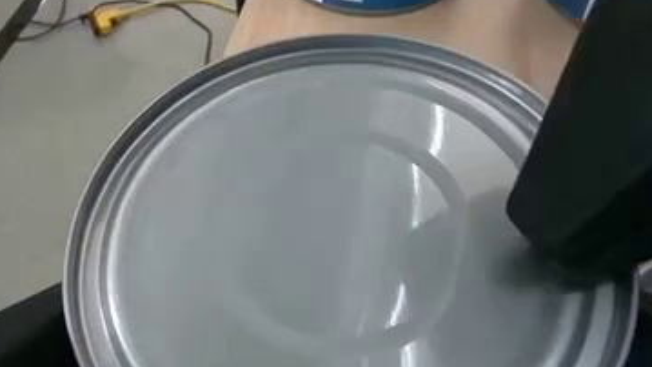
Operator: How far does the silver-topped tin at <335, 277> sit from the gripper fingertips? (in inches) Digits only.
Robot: 1.1
